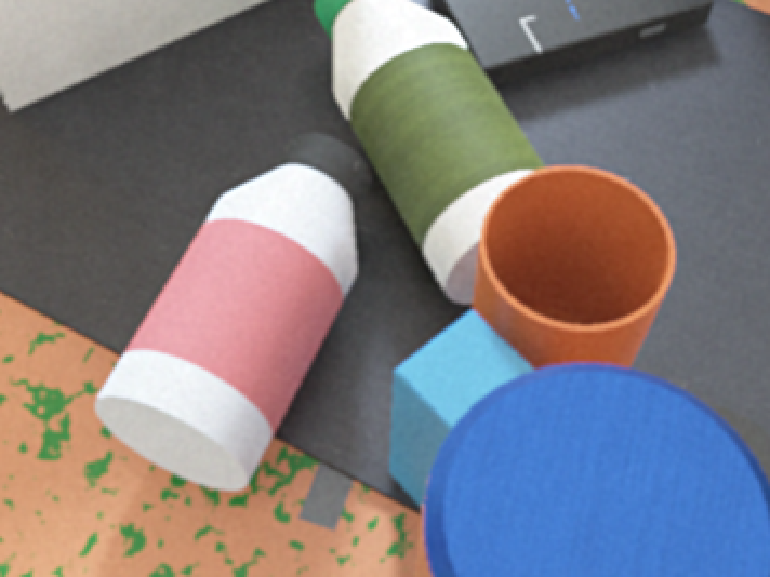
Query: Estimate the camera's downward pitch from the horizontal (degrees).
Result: Roughly 60°
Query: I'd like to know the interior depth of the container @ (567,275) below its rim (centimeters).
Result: Roughly 7.3 cm
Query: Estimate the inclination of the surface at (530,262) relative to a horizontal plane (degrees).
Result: Roughly 88°
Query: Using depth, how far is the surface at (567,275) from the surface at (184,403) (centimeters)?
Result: Roughly 12.6 cm
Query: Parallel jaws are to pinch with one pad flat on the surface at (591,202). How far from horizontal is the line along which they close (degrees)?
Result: Roughly 1°
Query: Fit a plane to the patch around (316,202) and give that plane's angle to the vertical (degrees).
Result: Roughly 54°
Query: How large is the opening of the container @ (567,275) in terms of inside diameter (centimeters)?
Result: Roughly 4.8 cm
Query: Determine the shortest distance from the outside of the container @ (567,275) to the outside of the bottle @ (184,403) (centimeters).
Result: Roughly 3.9 cm
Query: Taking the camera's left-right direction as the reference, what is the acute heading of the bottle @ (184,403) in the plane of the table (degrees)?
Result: Roughly 66°
